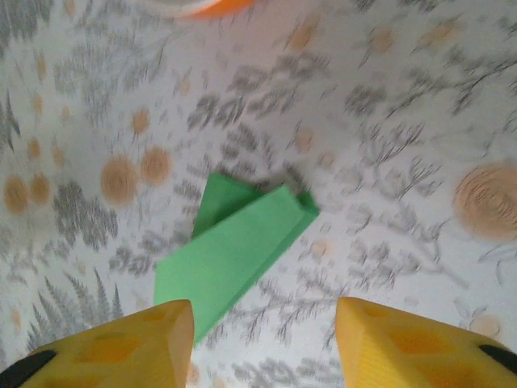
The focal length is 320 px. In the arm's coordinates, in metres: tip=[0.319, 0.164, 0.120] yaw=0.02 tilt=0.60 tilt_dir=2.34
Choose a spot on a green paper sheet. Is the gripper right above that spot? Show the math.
Green paper sheet: at (245, 226)
Where the gripper would land: (338, 249)
Offset right in the image: about -0.051 m
Offset up in the image: about 0.015 m
Image right, in the arm's axes = (cos(yaw), sin(yaw)) = (cos(0.02), sin(0.02)) = (1.000, 0.020)
Image up, in the arm's axes = (-sin(yaw), cos(yaw)) = (-0.020, 1.000)
Move = offset right * image right + offset up * image up = -0.051 * (1.000, 0.020) + 0.015 * (-0.020, 1.000) = (-0.051, 0.014) m
Target = tip + move = (0.319, 0.164) + (-0.051, 0.014) = (0.268, 0.178) m
Distance to move = sqrt((-0.051)^2 + 0.014^2) = 0.053 m
Lined up (within 0.02 m)? 0.053 >= 0.02, so no
